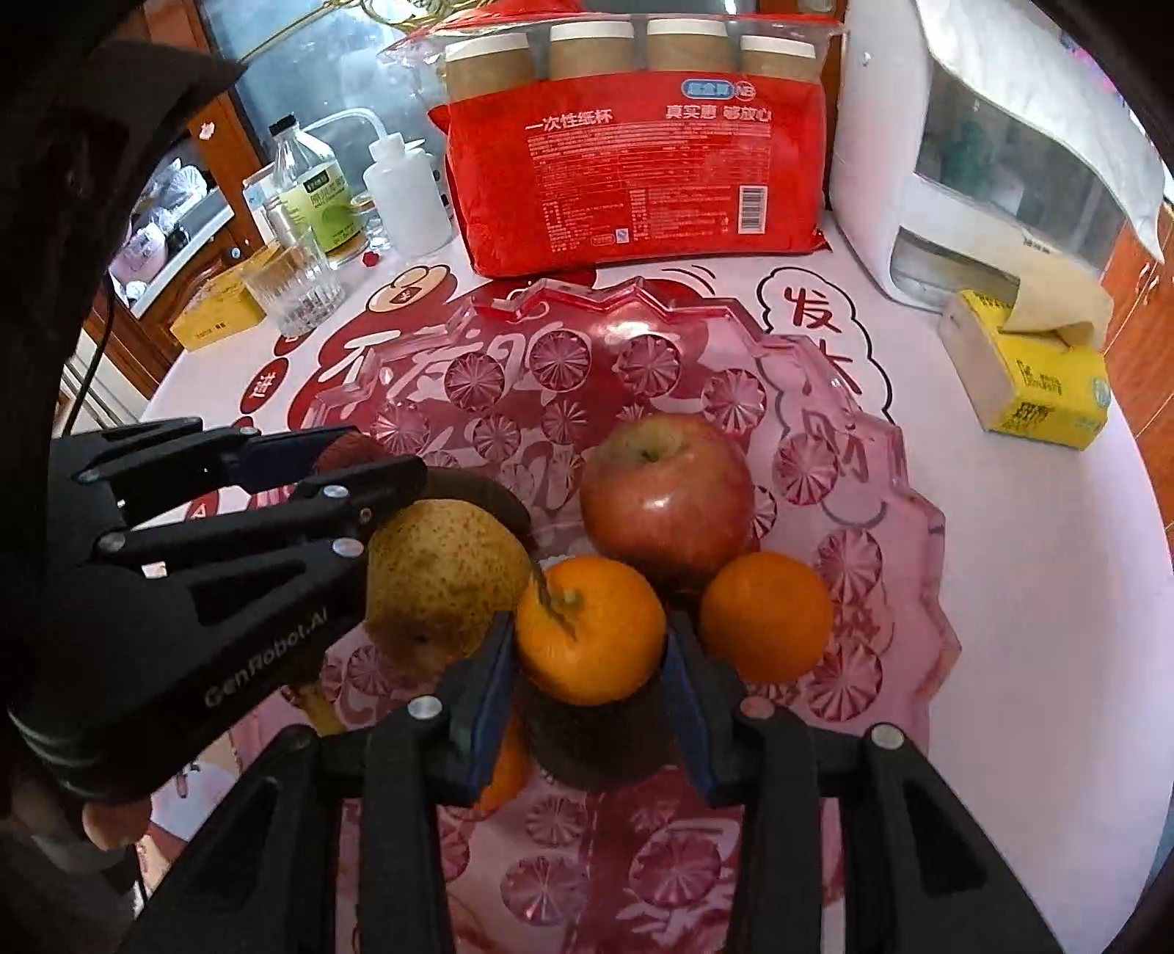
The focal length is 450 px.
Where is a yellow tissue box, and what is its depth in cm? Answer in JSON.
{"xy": [242, 312], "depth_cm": 35.4}
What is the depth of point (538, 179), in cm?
23.8
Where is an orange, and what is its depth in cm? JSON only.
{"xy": [593, 634], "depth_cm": 10.1}
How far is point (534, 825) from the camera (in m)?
0.130
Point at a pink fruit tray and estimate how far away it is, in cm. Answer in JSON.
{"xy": [511, 392], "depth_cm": 21.2}
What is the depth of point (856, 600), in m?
0.137
